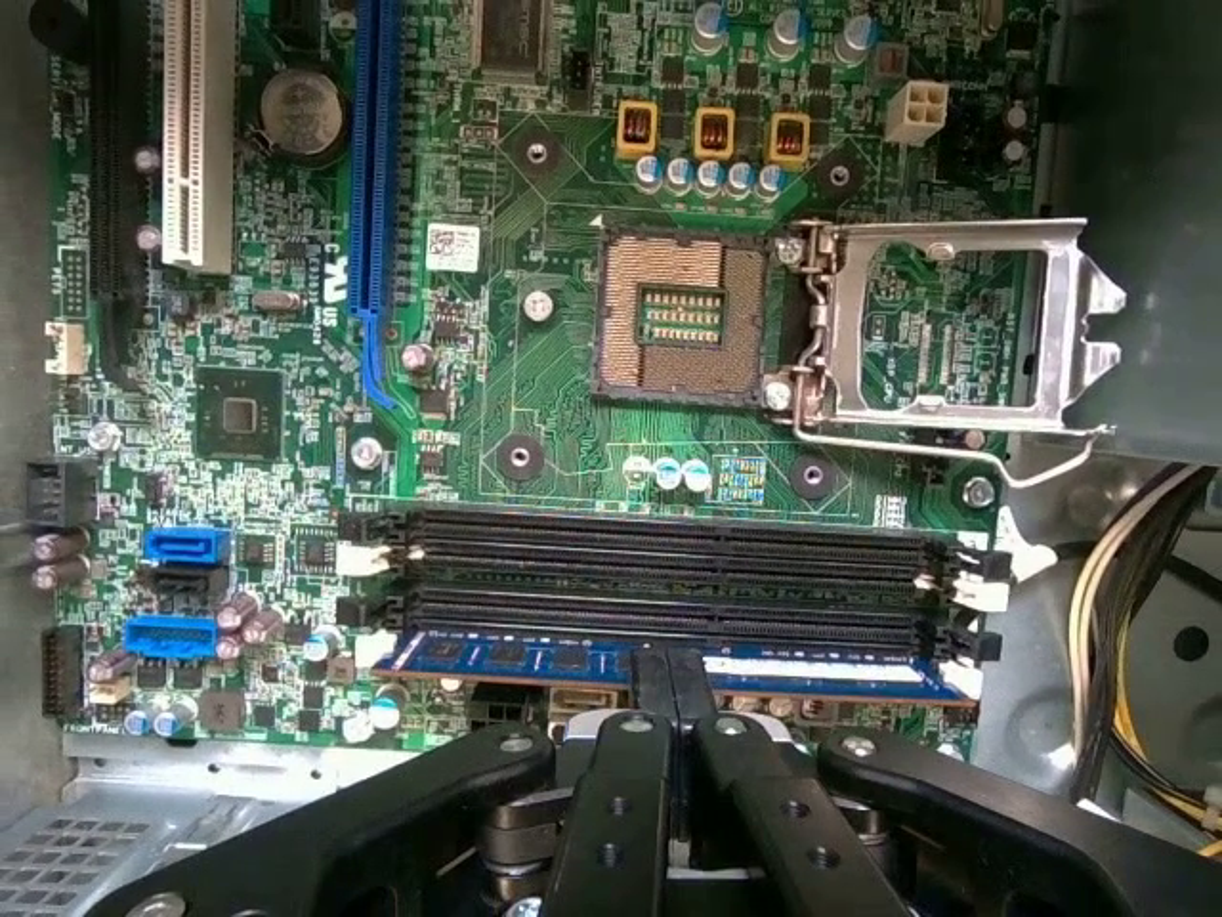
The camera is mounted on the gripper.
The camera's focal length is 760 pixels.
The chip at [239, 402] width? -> Maybe 2.1 centimetres.
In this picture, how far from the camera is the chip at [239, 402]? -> Roughly 19.0 centimetres from the viewpoint.
